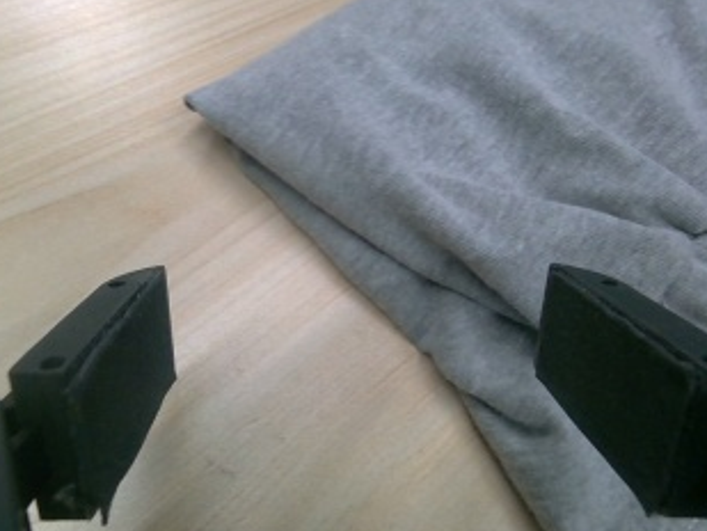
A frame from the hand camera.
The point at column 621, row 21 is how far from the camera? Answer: about 6.4 inches
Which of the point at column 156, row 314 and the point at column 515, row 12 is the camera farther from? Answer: the point at column 515, row 12
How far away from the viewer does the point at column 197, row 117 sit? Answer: about 6.2 inches
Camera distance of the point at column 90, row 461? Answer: about 2.5 inches
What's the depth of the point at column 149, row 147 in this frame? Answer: about 5.8 inches
